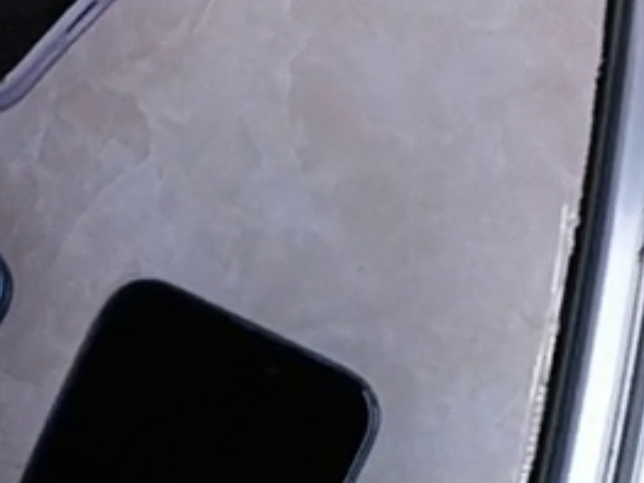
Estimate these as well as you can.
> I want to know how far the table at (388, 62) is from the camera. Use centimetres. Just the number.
22.8
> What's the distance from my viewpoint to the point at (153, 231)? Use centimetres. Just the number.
21.6
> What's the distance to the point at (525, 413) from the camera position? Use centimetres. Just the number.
20.6
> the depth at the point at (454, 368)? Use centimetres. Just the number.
20.8
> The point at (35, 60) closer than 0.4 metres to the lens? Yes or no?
yes
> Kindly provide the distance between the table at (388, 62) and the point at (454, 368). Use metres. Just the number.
0.083
